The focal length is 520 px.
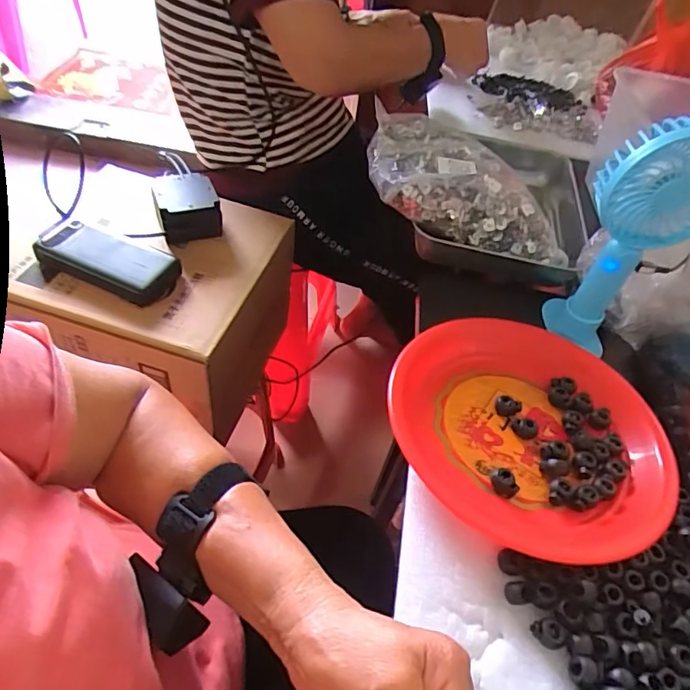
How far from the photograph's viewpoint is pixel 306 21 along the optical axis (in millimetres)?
628

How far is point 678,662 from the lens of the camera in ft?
1.083

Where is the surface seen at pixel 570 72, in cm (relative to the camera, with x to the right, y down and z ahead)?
(39.5, -47.7, 90.9)

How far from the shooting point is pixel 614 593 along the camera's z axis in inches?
13.72

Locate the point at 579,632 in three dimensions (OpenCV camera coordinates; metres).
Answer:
(0.148, 0.182, 0.329)

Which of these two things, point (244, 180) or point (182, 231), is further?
point (244, 180)

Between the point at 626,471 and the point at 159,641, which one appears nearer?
the point at 159,641

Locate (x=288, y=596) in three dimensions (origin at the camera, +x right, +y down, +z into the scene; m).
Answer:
(-0.031, 0.140, 0.289)

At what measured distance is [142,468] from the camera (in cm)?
35.1

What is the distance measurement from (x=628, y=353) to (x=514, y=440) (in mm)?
203

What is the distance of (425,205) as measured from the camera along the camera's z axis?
524 millimetres

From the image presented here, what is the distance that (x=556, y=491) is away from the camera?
0.394 metres

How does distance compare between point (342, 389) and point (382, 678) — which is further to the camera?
point (342, 389)

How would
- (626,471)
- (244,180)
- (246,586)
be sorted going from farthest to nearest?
(244,180) > (626,471) > (246,586)

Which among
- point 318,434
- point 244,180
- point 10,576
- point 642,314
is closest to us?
point 10,576

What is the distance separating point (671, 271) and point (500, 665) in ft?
1.182

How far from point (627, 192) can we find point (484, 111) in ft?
1.609

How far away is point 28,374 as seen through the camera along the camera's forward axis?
0.977ft

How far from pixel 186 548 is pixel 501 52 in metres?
0.989

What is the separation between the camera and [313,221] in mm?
869

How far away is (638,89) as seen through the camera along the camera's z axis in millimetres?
721

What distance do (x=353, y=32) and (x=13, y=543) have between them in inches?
26.31

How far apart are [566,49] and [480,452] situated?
2.918 ft
